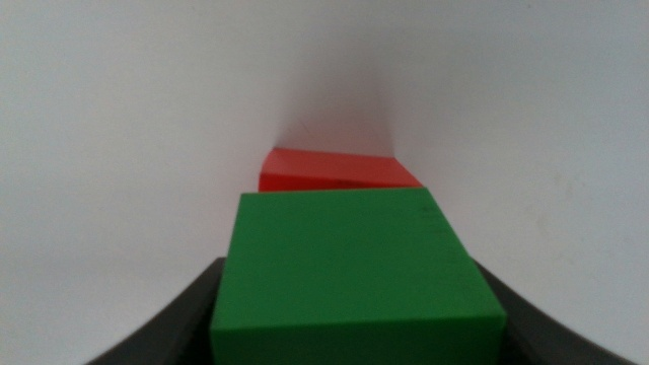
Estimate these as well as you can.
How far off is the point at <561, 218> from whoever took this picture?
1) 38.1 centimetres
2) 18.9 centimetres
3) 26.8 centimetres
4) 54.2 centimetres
2
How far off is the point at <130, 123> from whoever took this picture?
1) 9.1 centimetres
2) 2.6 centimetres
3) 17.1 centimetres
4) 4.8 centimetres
3
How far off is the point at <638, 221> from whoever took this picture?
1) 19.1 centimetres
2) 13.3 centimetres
1
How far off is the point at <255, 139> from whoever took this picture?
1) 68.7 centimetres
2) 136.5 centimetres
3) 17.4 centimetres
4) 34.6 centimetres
3
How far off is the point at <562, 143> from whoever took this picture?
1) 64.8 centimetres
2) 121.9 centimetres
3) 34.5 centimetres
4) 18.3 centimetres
4
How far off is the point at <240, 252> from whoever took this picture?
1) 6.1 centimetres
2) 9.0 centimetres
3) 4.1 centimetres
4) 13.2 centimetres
2
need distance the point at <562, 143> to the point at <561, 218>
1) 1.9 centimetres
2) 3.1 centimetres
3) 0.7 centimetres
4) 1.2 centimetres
2
